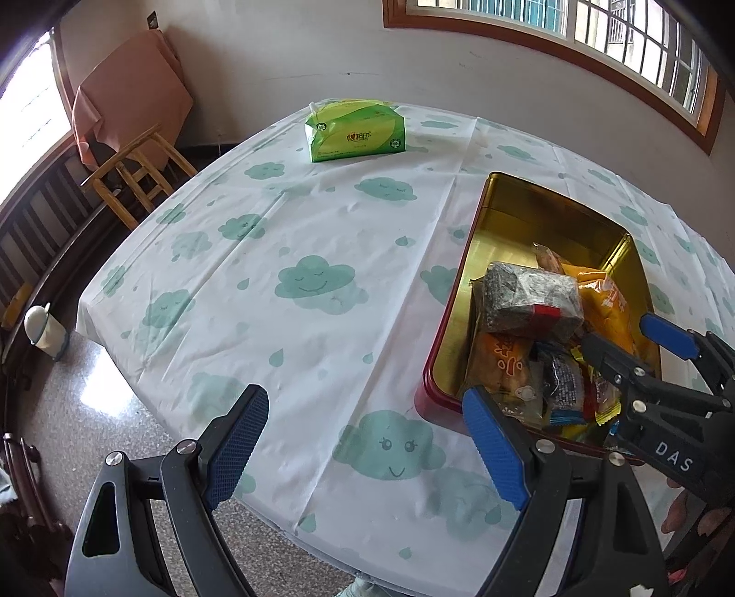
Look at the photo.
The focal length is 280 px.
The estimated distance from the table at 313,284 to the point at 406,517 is 186 mm.
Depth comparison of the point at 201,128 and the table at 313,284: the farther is the point at 201,128.
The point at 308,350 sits 199 mm from the camera.
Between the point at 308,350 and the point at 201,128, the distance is 2317 mm.
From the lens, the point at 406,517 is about 135 mm away.
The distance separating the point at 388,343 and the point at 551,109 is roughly 1223 mm.
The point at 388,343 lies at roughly 199 mm from the camera.
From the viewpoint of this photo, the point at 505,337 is 152 mm away.
